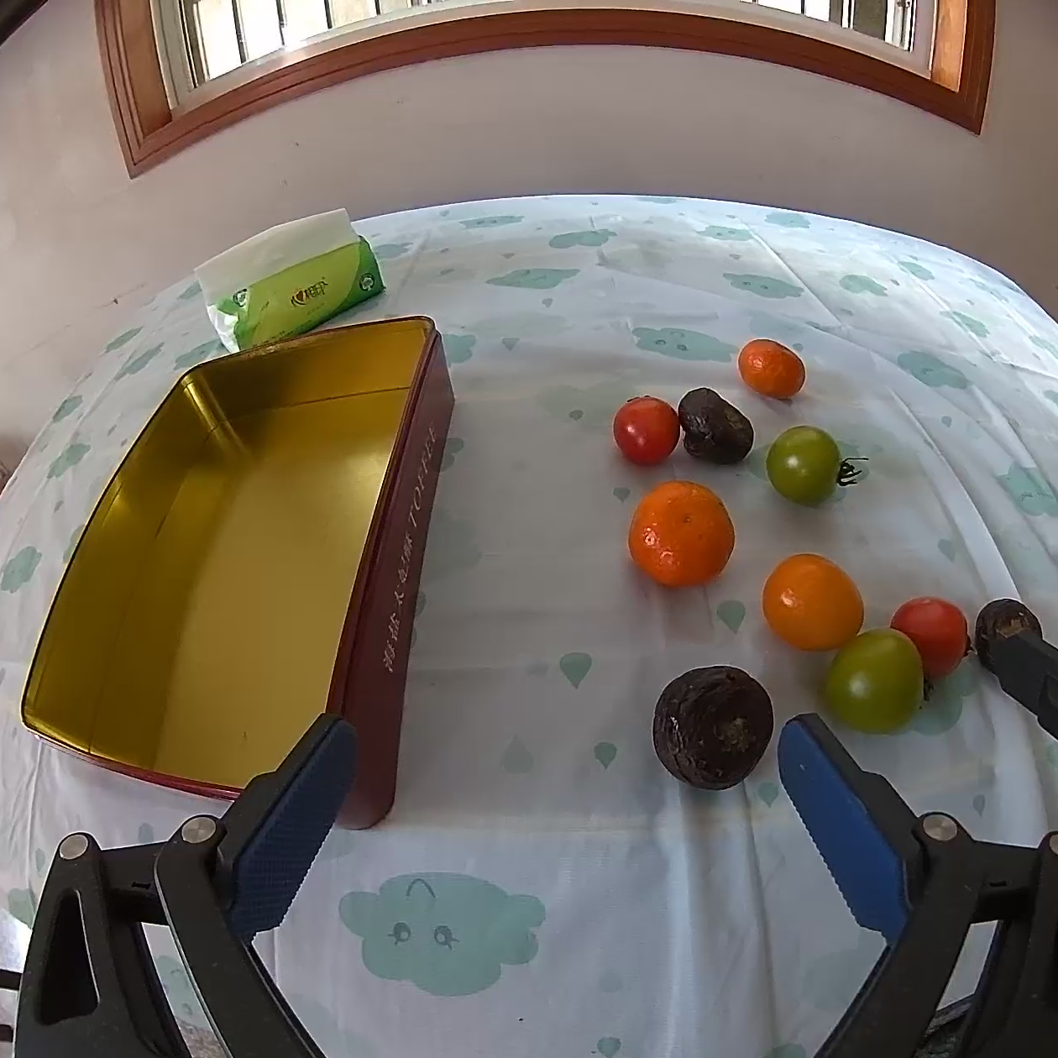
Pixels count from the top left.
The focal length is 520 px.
farther from lens, the red tomato @ column 648, row 422 or the dark brown fruit @ column 714, row 718 = The red tomato.
the red tomato @ column 648, row 422 grip opening = 3 centimetres.
the green tomato @ column 872, row 683 distance from viewpoint = 15 centimetres.
